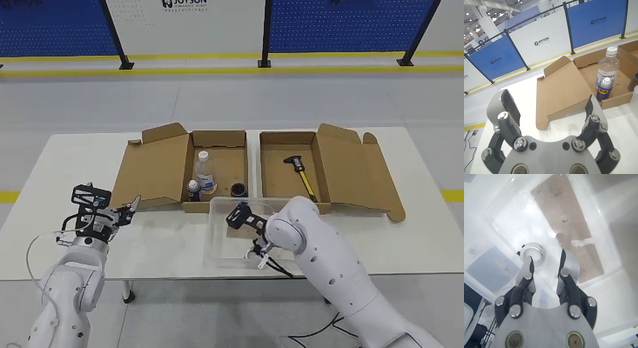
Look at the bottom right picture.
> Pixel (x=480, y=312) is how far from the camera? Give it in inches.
Roughly 17.1 inches
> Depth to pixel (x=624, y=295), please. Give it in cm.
Roughly 22.7 centimeters
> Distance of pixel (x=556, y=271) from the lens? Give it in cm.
Roughly 18.3 centimeters
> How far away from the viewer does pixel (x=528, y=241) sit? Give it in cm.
Roughly 15.1 centimeters
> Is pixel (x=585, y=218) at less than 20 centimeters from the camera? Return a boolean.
True
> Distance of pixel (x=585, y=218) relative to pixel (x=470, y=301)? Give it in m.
Roughly 0.614 meters
